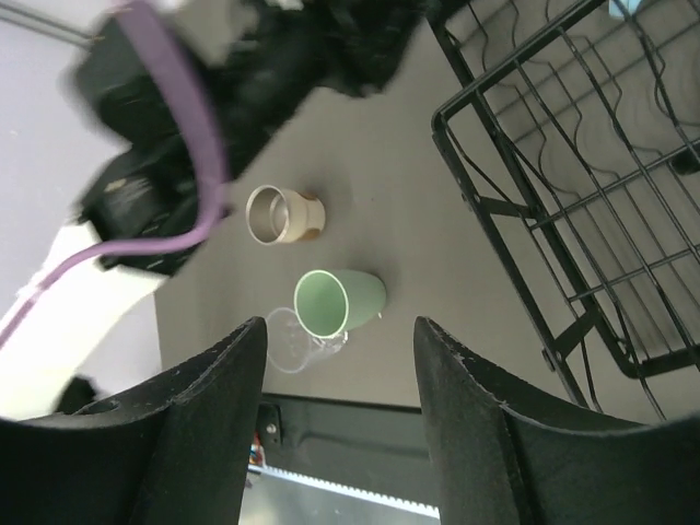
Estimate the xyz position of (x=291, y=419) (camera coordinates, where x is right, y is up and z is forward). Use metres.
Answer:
(-0.091, -0.239, 0.667)

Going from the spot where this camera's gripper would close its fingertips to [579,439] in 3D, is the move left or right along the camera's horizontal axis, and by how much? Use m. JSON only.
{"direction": "right", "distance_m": 0.028}

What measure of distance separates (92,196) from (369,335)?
37.7 cm

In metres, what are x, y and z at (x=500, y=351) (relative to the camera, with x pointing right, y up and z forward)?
(0.168, -0.095, 0.476)

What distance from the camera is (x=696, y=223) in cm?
36.1

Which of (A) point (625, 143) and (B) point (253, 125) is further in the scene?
(A) point (625, 143)

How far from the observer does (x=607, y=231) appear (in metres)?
0.401

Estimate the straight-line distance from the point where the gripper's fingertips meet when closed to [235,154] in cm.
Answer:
17.9

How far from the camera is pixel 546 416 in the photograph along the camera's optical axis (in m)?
0.069

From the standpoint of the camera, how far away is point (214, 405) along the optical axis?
0.089 m

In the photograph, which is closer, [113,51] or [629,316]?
[113,51]

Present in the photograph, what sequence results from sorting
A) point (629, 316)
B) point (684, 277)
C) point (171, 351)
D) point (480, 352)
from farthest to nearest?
point (171, 351) > point (480, 352) > point (629, 316) > point (684, 277)

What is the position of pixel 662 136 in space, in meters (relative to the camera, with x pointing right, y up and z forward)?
(0.270, 0.112, 0.366)

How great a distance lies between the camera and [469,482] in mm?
84

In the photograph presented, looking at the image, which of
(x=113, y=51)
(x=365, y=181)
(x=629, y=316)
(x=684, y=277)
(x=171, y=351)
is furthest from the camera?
(x=171, y=351)

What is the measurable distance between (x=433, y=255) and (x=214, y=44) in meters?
0.545

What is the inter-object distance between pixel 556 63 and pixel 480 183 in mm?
134

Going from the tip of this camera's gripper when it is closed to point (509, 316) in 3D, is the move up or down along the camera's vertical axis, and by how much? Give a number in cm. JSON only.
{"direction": "down", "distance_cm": 3.5}

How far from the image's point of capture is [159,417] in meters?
0.067

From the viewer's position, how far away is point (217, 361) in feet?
0.328

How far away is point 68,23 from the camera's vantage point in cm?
83.5

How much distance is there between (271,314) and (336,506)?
0.987 ft

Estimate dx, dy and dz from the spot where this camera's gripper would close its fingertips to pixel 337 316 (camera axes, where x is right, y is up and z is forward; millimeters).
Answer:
(-12, -43, 388)

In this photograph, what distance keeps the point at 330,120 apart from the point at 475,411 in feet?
1.849

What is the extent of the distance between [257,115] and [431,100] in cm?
29.3

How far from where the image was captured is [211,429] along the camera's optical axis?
0.087m

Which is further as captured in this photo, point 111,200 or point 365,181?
point 365,181
